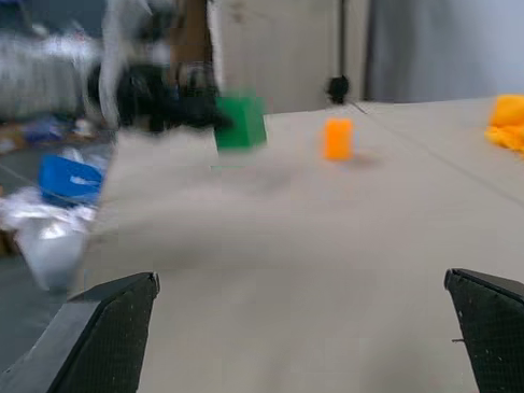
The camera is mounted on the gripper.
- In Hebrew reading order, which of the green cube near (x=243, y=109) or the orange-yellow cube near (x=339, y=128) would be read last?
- the green cube
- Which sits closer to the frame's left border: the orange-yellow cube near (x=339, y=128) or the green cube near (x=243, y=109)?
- the green cube
